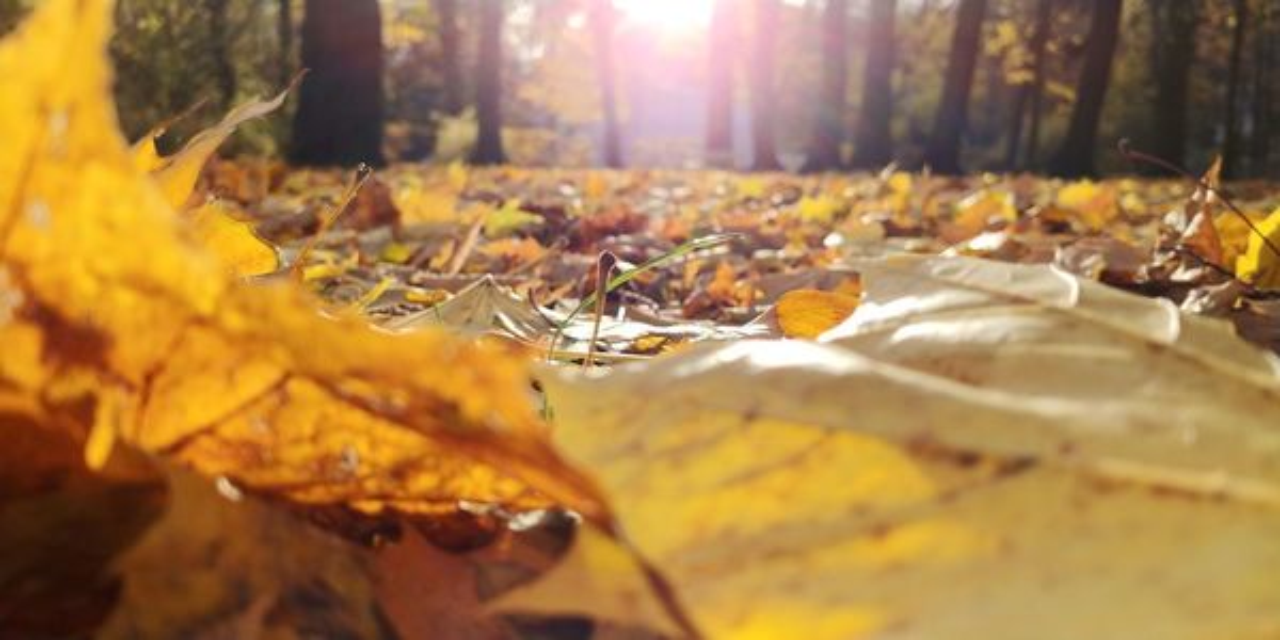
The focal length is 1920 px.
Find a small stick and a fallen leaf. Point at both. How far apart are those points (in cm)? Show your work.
Small stick: pixel (329, 220), depth ~ 79.3 cm
Fallen leaf: pixel (813, 312), depth ~ 83.8 cm
Gap across the image ~ 20.8 cm
Depth gap = 83.8 - 79.3 = 4.5 cm
Total distance = sqrt(gap across the image**2 + depth gap**2) = sqrt(20.8**2 + 4.5**2) = 21.3 cm
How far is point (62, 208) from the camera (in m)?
0.54
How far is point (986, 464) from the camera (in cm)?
55.3
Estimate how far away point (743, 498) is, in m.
0.56
